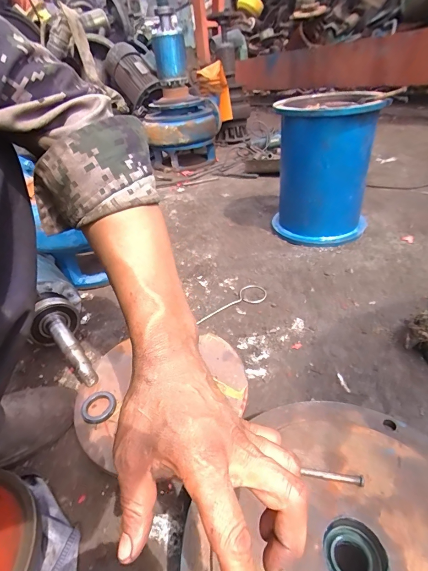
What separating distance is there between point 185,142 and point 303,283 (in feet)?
3.350

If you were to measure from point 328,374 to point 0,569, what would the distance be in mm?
447

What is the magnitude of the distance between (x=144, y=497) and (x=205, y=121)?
146.7 cm

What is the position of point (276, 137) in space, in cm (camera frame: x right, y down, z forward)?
(32.4, -77.4, 165.0)

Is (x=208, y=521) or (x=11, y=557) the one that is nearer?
(x=208, y=521)

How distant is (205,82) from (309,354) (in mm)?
1647

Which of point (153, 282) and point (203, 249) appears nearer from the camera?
point (153, 282)

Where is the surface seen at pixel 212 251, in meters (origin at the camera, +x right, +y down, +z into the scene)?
(-0.003, -0.093, 0.862)

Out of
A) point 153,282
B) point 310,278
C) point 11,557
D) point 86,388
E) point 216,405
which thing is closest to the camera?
point 216,405

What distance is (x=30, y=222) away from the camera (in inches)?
12.11

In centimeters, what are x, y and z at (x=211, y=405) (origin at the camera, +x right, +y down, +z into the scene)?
(-0.1, 8.5, 22.4)

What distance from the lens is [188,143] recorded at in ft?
4.656

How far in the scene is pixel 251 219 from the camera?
39.02 inches

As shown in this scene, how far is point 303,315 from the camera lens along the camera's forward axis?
610 mm

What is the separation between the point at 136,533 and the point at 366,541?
0.219 m

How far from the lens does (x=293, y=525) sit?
193 millimetres

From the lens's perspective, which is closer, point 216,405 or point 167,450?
point 167,450

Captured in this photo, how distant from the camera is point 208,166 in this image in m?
1.481

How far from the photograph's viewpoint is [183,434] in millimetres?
202

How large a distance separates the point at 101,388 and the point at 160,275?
273 millimetres

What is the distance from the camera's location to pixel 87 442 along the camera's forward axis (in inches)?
15.44

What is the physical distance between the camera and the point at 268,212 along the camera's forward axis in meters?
1.021

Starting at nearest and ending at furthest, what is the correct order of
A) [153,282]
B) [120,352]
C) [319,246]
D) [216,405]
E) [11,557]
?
[216,405], [153,282], [11,557], [120,352], [319,246]
